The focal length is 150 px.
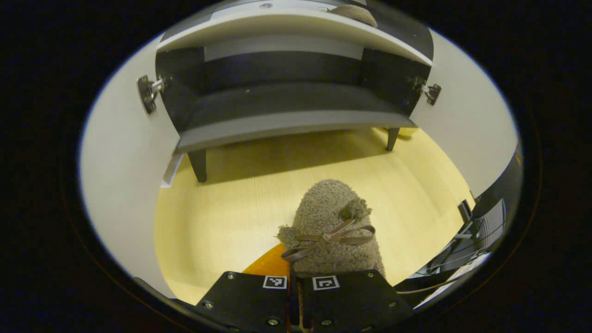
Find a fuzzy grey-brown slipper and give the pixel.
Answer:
[330, 222]

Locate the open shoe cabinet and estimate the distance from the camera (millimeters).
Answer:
(286, 125), 169 millimeters

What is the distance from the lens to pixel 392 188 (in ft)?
0.738

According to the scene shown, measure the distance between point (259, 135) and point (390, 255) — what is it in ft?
0.870

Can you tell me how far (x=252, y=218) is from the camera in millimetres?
187

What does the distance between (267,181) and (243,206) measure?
59 millimetres

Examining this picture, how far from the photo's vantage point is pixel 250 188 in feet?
0.731

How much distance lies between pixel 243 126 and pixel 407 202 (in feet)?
0.962

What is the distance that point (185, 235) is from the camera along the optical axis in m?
0.156

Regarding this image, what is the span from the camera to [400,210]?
0.639 ft

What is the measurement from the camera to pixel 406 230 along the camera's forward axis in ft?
0.559

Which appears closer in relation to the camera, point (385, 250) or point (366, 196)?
point (385, 250)

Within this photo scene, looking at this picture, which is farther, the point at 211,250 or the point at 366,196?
the point at 366,196

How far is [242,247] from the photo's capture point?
0.516 feet

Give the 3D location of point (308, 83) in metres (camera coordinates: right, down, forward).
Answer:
(0.025, -0.219, 0.282)

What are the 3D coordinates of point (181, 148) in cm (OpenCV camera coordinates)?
(-14.2, -2.8, 14.0)

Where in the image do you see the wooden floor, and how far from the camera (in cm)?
(222, 217), 18.5 cm

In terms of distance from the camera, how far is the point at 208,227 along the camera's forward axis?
171 mm

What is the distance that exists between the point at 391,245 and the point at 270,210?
19.7 cm
